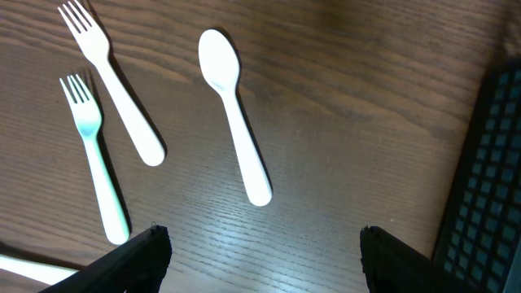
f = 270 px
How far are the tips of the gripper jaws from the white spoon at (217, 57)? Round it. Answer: 18 centimeters.
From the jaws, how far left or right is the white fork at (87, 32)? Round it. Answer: Close to 16 centimeters left.
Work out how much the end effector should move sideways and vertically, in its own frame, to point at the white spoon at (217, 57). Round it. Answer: Move the gripper 4 centimeters left and 4 centimeters up.
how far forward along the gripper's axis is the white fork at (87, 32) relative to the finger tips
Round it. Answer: About 19 centimeters, forward only.
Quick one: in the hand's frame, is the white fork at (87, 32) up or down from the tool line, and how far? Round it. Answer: The up/down offset of the white fork at (87, 32) from the tool axis, in the tool frame, is 6 centimeters up.
